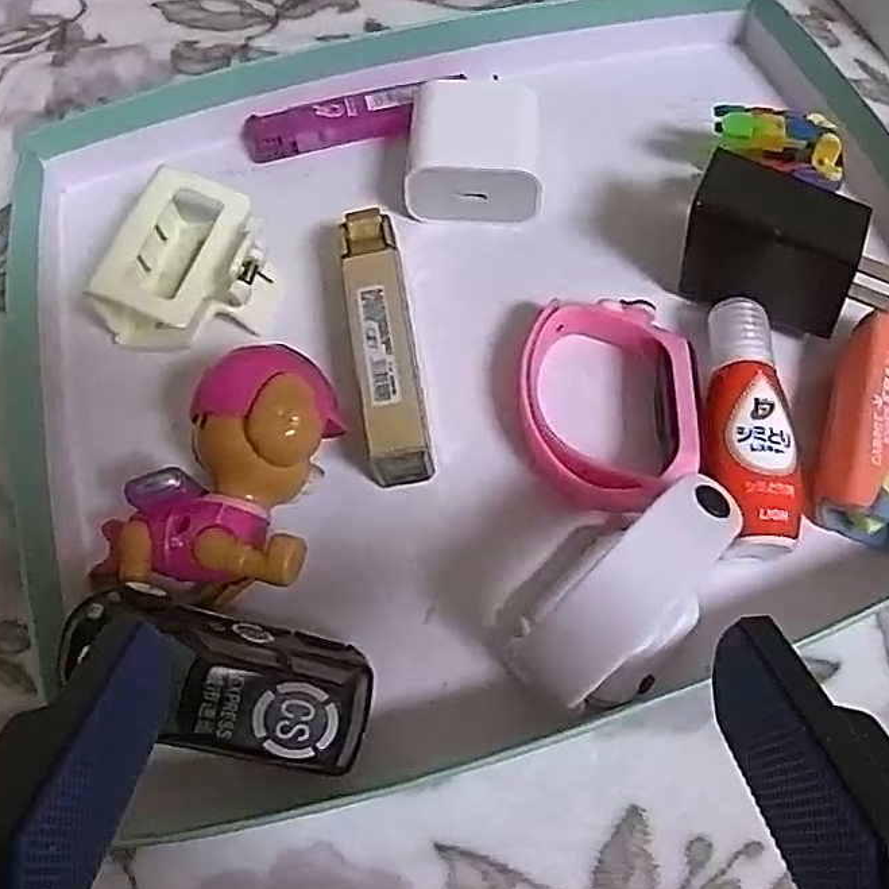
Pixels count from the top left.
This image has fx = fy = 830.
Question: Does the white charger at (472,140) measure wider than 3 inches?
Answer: No.

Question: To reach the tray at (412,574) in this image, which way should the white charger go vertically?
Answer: Down.

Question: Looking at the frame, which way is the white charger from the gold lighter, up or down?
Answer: Up.

